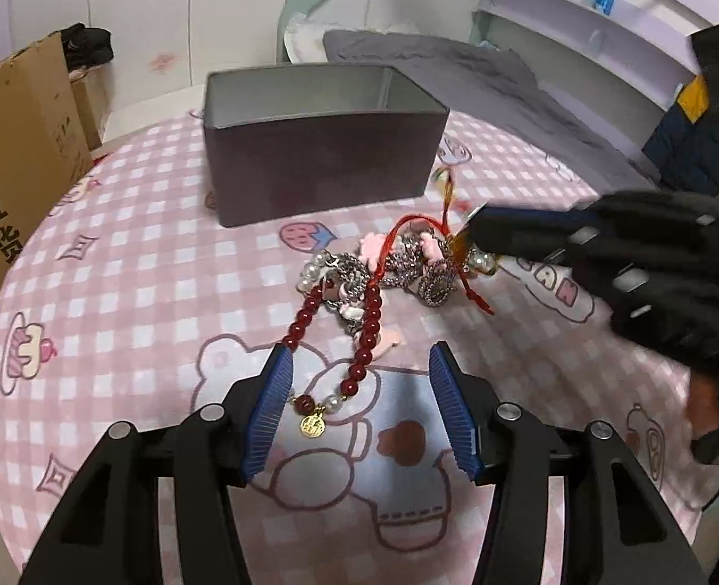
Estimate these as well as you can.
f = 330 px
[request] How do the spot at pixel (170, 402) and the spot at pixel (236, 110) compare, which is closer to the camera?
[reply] Closer: the spot at pixel (170, 402)
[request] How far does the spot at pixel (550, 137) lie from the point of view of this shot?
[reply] That's 80.9 cm.
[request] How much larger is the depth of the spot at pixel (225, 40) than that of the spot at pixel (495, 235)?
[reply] That's about 80.2 cm.
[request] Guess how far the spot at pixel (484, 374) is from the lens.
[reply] Looks like 15.0 cm.
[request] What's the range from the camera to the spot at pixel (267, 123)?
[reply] Looks like 13.8 cm.
